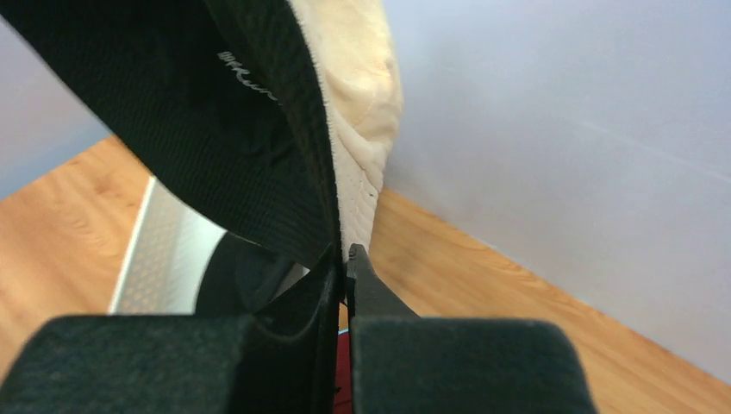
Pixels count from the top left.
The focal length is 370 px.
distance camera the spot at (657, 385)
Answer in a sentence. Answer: I'd say 400 mm.
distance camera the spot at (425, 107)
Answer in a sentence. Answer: I'd say 417 mm.
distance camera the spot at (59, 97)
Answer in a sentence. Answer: I'd say 600 mm.
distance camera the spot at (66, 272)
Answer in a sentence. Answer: I'd say 505 mm.
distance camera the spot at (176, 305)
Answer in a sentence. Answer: I'd say 464 mm.
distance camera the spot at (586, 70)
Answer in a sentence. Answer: I'd say 285 mm.
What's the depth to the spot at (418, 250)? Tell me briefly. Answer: 510 mm, roughly.
